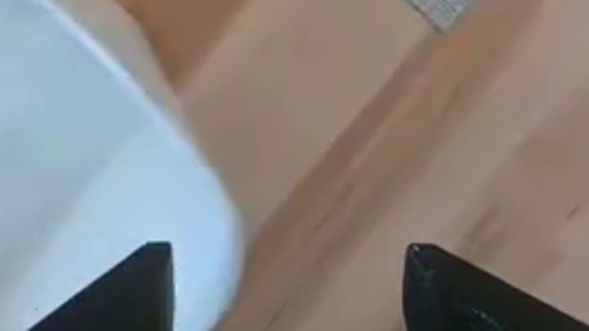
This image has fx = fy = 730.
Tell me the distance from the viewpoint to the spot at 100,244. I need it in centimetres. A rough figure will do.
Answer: 21 centimetres.
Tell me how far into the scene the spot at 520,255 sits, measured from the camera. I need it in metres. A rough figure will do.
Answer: 0.24 metres.
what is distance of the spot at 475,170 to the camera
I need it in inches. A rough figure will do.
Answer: 9 inches.
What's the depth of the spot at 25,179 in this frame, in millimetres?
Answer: 192 millimetres.
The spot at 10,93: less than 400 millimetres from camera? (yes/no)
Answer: Yes.
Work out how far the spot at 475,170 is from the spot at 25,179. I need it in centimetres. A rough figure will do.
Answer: 13 centimetres.
